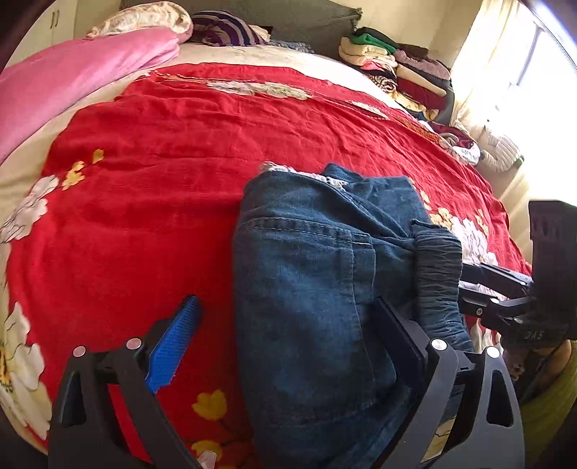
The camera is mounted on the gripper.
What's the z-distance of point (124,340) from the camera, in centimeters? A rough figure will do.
9 centimeters.
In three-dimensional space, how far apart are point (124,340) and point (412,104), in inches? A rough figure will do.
78 inches.
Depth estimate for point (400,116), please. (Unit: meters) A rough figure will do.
0.50 meters.
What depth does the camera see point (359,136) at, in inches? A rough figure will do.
12 inches.
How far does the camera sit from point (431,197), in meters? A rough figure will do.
0.27 meters.
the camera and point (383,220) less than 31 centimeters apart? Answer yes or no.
Yes.
